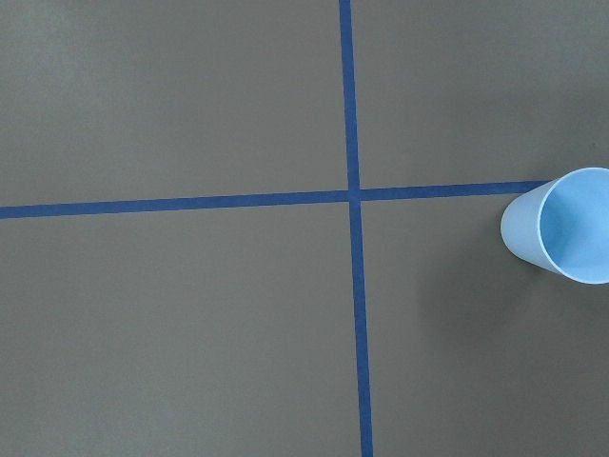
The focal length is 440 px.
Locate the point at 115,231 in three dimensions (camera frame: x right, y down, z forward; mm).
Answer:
(-163, 1, 381)

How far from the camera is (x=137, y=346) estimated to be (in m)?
0.380

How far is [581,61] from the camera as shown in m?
0.376

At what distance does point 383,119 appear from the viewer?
1.241ft

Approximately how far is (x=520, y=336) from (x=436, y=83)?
22.8 centimetres

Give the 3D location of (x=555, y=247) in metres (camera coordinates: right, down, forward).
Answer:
(0.209, 0.014, 0.367)

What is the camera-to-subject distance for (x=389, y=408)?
376 mm

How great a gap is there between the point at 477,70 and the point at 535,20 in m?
0.066

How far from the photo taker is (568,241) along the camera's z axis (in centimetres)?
35.9

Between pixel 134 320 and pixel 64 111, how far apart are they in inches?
7.54

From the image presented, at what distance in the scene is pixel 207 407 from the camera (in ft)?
1.243

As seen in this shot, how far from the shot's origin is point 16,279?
0.382 metres

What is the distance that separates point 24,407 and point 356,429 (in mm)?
289

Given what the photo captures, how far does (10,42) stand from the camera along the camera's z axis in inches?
15.19

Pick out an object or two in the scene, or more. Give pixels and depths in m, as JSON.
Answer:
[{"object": "cup", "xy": [561, 237], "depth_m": 0.366}]
